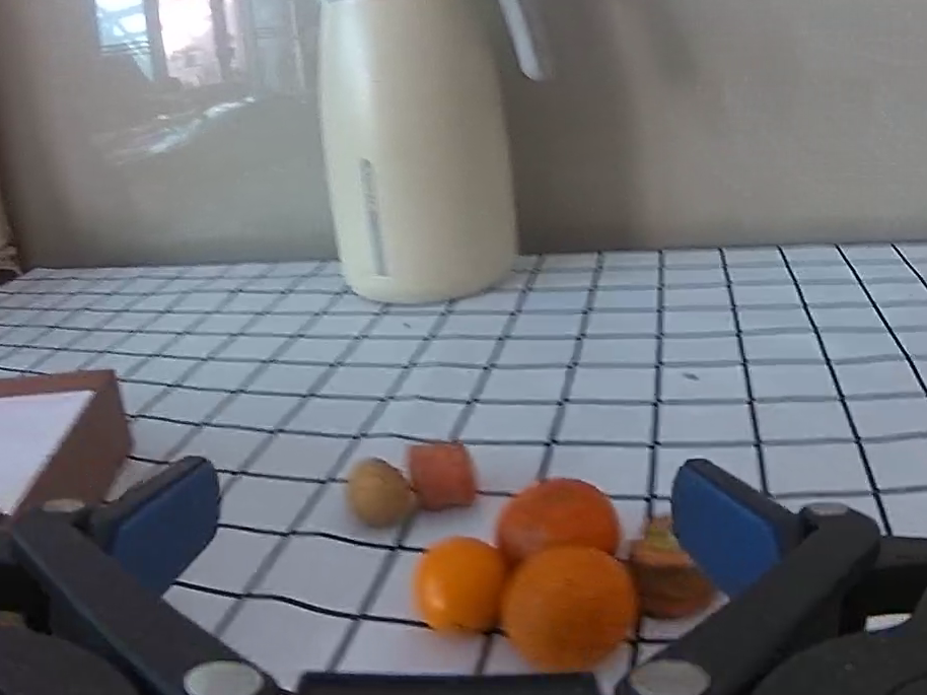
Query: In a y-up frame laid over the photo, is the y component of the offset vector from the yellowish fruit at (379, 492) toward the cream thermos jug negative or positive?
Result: positive
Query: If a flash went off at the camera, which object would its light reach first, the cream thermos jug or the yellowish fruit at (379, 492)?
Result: the yellowish fruit
